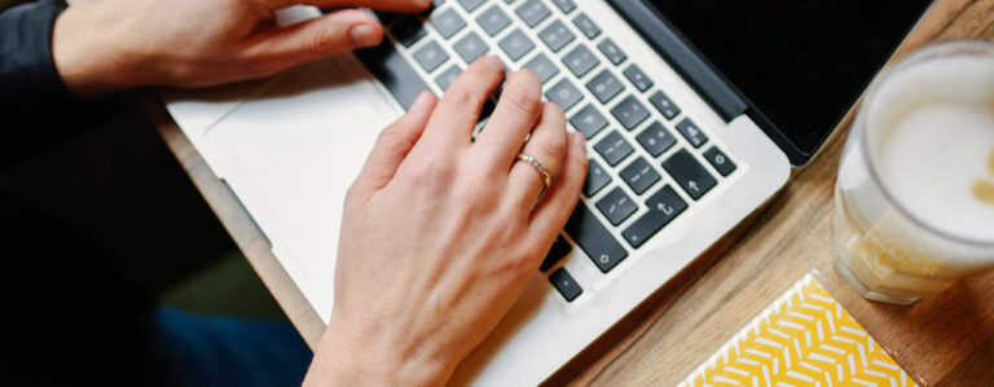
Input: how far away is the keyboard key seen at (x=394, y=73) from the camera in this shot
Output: 18.4 inches
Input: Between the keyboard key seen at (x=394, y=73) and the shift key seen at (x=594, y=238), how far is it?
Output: 5.8 inches
